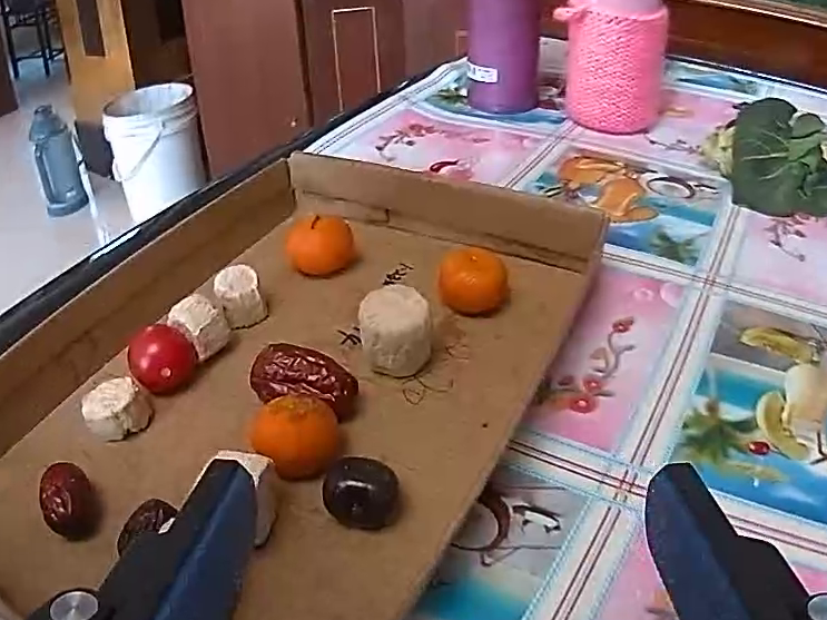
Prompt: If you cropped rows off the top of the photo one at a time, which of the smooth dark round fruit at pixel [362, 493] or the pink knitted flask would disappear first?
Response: the pink knitted flask

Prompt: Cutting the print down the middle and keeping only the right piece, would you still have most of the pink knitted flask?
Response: yes

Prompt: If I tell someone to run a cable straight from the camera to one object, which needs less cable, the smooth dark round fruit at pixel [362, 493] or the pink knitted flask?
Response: the smooth dark round fruit

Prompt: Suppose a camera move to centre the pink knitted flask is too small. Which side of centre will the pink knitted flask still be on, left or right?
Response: right

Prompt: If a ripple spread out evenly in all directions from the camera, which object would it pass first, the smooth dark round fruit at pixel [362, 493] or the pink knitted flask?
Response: the smooth dark round fruit

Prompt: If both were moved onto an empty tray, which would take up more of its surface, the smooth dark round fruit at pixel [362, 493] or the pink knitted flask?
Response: the pink knitted flask

